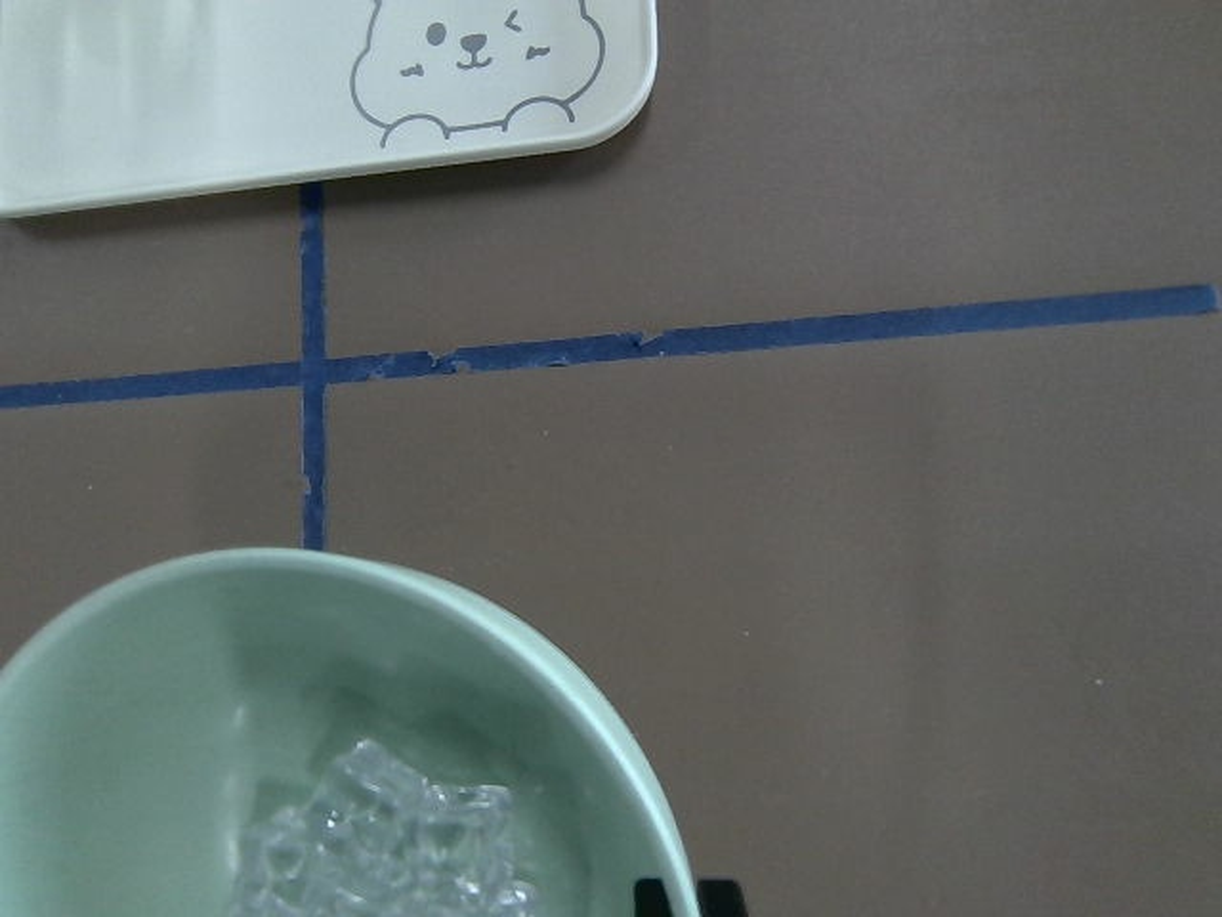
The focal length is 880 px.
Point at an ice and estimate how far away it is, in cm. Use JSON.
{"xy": [384, 841], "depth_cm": 19.2}
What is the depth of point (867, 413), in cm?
31.2
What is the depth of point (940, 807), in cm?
29.6
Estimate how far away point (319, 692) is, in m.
0.196
